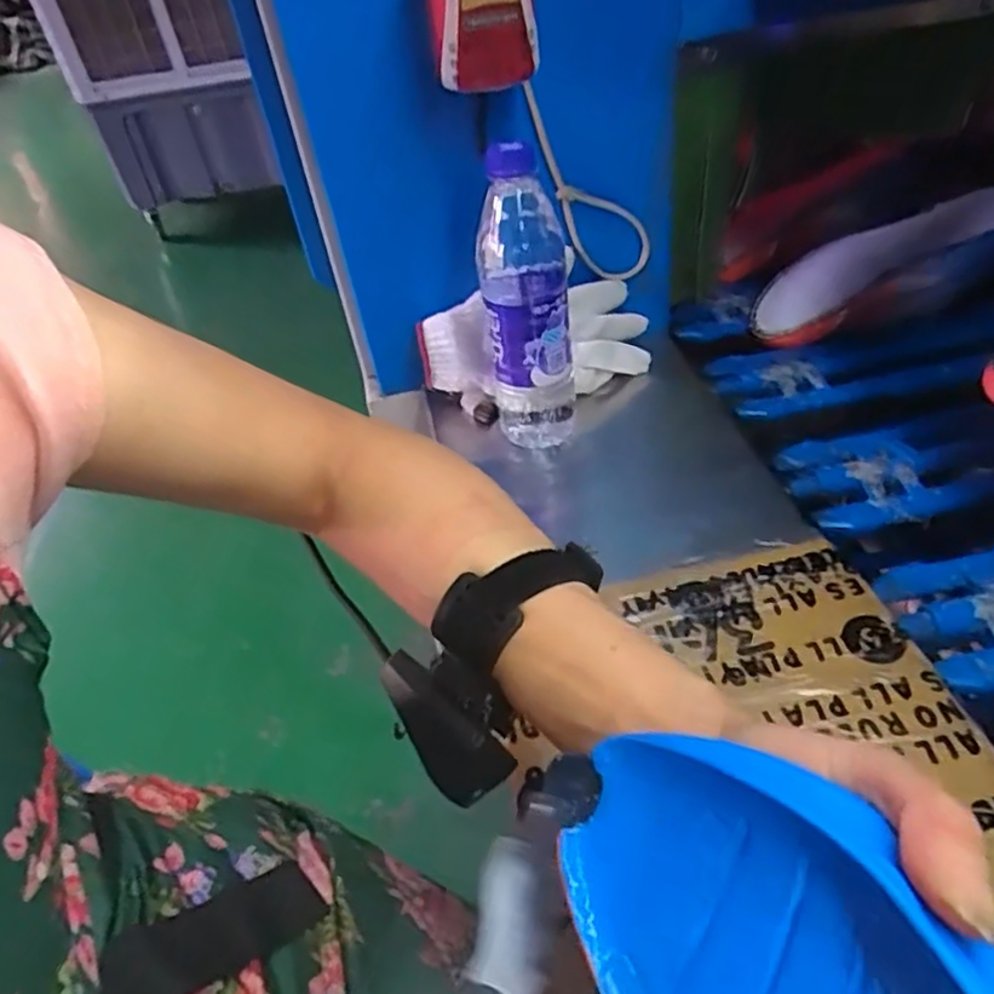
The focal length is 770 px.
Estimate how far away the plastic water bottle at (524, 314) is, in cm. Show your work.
Endpoints: (515, 143), (532, 448)
Real size ≈ 22.1 cm
Size in pixels = √((532 - 515)² + (448 - 143)²) = 305 px
Depth = focal length · real size / size in pixels = 770 · 22.1 / 305 = 55.8 cm
